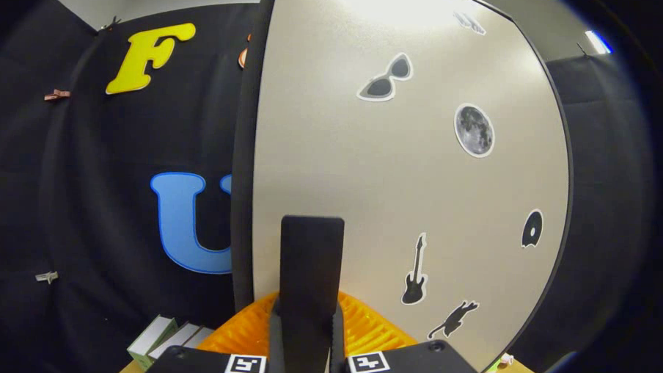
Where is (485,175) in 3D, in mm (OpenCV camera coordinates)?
(122, -11, 162)

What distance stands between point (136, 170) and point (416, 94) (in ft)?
2.25

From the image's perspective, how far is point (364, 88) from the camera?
0.14 meters

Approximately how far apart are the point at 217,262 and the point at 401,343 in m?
0.60

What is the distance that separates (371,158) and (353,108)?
0.126ft

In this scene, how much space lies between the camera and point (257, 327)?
0.311 feet

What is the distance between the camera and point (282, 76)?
0.14 metres

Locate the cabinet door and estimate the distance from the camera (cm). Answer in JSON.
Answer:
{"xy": [404, 161], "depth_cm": 15.0}

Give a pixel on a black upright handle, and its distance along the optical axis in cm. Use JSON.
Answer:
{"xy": [311, 263], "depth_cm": 10.8}

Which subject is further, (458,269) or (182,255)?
(182,255)

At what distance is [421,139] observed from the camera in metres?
0.15

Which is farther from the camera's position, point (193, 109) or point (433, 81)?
point (193, 109)

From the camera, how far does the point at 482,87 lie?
0.16m

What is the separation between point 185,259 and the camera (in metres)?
0.53

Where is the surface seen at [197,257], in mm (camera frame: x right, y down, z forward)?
(-350, 215, 540)

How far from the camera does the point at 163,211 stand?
20.37 inches

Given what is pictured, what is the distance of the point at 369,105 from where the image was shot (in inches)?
5.75

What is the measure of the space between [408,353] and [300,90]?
165 mm
